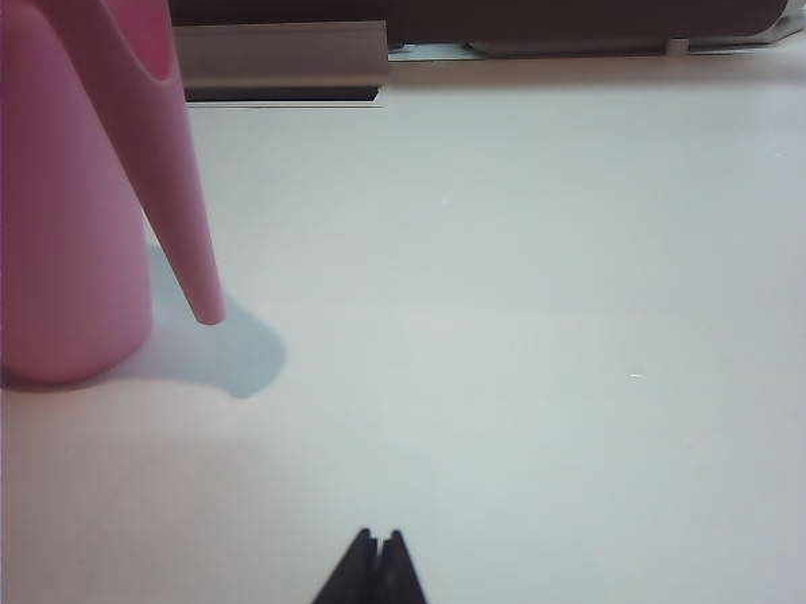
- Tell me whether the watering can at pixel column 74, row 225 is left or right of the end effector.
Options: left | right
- left
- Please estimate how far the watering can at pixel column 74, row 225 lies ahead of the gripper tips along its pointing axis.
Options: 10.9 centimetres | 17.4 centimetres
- 17.4 centimetres
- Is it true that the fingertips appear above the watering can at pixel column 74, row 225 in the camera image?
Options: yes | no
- no
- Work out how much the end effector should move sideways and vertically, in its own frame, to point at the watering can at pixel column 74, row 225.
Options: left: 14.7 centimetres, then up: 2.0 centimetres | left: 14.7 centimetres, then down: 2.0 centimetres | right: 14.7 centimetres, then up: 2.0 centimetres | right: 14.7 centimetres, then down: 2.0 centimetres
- left: 14.7 centimetres, then down: 2.0 centimetres
